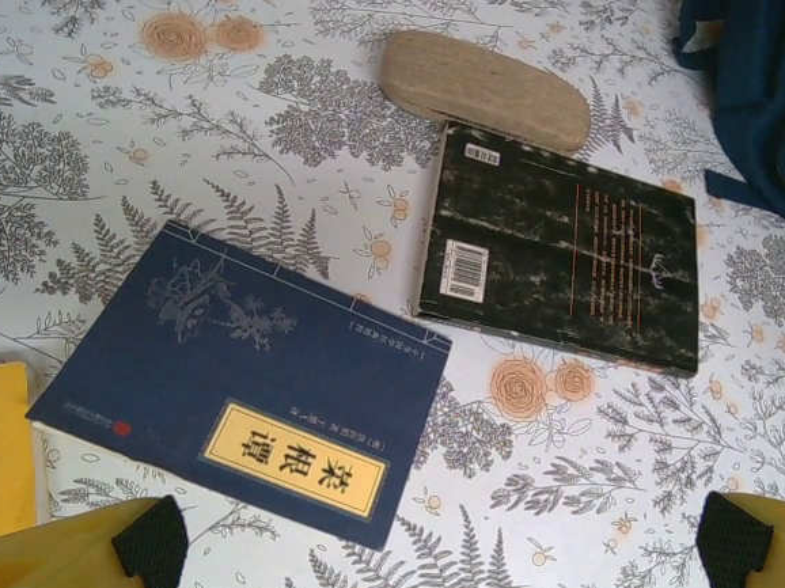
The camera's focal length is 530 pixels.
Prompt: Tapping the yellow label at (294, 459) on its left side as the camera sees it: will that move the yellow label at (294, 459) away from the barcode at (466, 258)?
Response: no

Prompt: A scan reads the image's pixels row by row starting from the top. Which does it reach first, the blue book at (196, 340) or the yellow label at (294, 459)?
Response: the blue book

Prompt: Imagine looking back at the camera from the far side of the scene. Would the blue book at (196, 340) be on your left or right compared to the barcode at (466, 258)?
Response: right

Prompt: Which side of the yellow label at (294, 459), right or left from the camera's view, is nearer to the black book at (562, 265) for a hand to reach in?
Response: right

